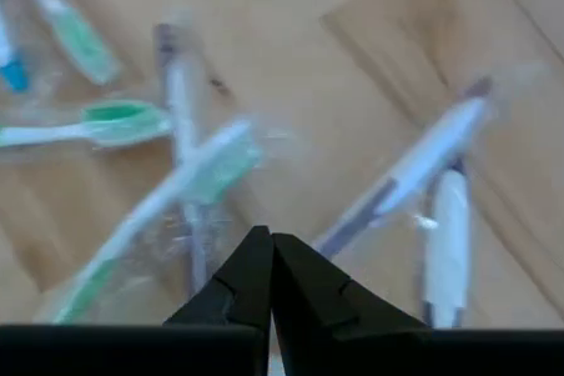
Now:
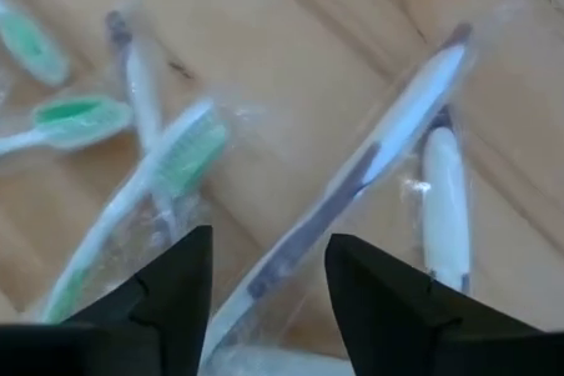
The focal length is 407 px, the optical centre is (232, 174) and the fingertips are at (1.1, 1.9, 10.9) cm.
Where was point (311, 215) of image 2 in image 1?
[328, 238]
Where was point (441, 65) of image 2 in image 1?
[461, 114]
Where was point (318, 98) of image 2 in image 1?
[344, 129]
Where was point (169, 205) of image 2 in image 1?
[196, 212]
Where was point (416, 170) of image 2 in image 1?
[424, 206]
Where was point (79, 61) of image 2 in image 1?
[126, 65]
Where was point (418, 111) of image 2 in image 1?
[436, 154]
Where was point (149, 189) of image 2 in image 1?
[180, 195]
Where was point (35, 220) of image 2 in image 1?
[67, 208]
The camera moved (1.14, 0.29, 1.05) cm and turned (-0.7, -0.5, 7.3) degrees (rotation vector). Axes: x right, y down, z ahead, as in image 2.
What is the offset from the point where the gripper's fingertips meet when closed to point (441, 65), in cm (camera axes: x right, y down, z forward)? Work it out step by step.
In image 1: (461, 114)
Lens distortion: small
Corrected for the turn = (461, 114) rotated by (0.7, 0.5, -7.3) degrees = (456, 80)
Shift in x = 456 - 441 = 15 px
Pixels from centre = 456 - 232 = 224 px
Depth = (focal length * move right - pixels from centre * move ahead) / shift = (407 * 1.14 - 224 * 1.05) / 15 = (463.98 - 235.2) / 15 = 228.78 / 15 = 15.3 cm
Right of the camera = (x - centre x) * depth / focal length = (441 - 232) * 15.3 / 407 = 7.9 cm
Down from the camera = (y - centre y) * depth / focal length = (65 - 174) * 15.3 / 407 = -4.1 cm
From the fingertips = (right, down, depth) - fingertips = (7.9, -4.1, 15.3) - (1.1, 1.9, 10.9) = (6.8, -6.0, 4.4) cm
Between the fingers? no
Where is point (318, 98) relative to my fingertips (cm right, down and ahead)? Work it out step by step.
In image 1: (344, 129)
Lens distortion: small
Corrected for the turn = (344, 129) rotated by (0.7, 0.5, -7.3) degrees = (341, 110)
Shift in x = 341 - 318 = 23 px
Pixels from centre = 341 - 232 = 109 px
Depth = (focal length * move right - pixels from centre * move ahead) / shift = (407 * 1.14 - 109 * 1.05) / 23 = (463.98 - 114.45) / 23 = 349.53 / 23 = 15.2 cm
Right of the camera = (x - centre x) * depth / focal length = (318 - 232) * 15.2 / 407 = 3.2 cm
Down from the camera = (y - centre y) * depth / focal length = (98 - 174) * 15.2 / 407 = -2.8 cm
From the fingertips = (right, down, depth) - fingertips = (3.2, -2.8, 15.2) - (1.1, 1.9, 10.9) = (2.1, -4.7, 4.3) cm
Between the fingers? no
